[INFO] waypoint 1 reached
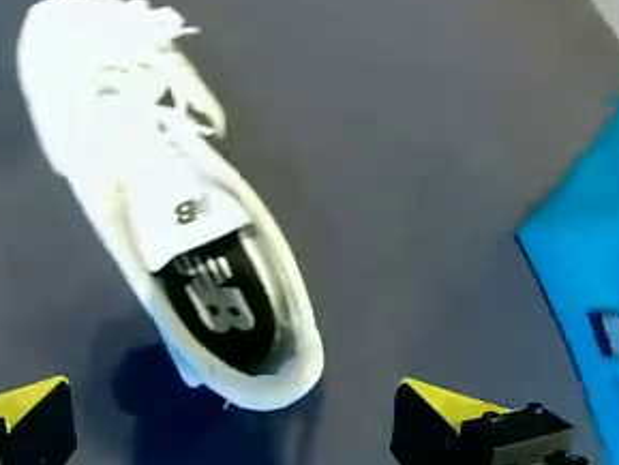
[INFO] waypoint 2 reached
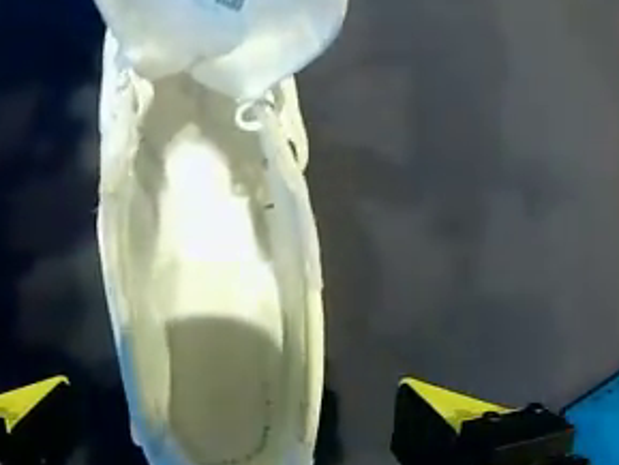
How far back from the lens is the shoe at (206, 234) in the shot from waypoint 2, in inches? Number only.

8.9

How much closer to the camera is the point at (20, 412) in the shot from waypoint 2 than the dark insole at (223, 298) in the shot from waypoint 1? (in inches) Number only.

7.3

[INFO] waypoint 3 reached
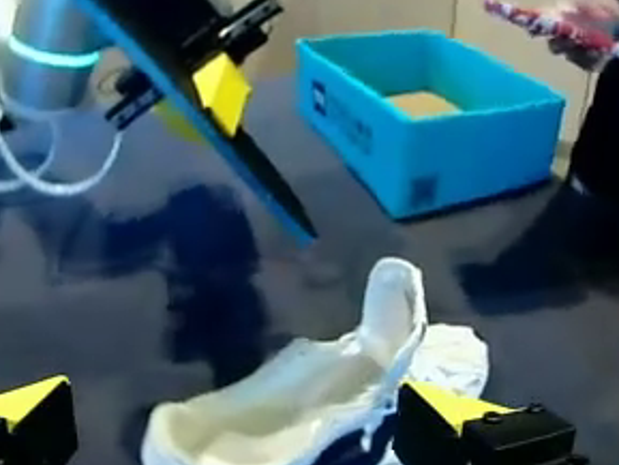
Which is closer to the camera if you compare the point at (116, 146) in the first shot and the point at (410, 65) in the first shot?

point at (116, 146) in the first shot

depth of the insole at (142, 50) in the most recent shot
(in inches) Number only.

5.9

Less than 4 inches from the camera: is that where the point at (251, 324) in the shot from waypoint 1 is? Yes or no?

No.

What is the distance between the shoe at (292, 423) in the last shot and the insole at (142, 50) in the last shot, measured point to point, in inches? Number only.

9.9

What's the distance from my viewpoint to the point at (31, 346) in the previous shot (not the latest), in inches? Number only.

8.1

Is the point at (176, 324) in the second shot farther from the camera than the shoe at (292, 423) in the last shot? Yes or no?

No.

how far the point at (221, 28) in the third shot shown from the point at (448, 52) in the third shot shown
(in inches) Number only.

26.4

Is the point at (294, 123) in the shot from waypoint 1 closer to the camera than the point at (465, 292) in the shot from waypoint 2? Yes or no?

No.

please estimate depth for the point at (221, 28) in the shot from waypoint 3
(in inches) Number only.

10.3

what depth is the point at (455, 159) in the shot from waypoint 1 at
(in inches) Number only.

13.6

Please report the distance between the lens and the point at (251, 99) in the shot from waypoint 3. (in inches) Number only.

35.2

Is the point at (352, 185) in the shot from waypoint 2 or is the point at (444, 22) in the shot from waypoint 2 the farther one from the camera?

point at (444, 22) in the shot from waypoint 2

